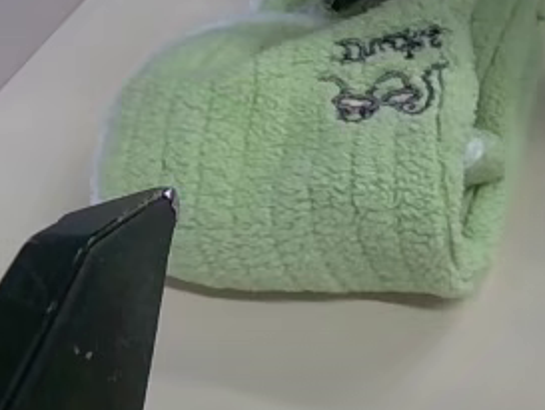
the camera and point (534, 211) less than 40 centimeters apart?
Yes
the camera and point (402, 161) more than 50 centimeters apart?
No
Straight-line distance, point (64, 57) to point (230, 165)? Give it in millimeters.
Around 176 millimeters
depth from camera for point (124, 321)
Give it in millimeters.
Around 87 millimeters
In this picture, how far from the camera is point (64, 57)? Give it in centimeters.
Around 38.3 centimeters
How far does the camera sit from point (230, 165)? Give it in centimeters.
Around 23.9 centimeters
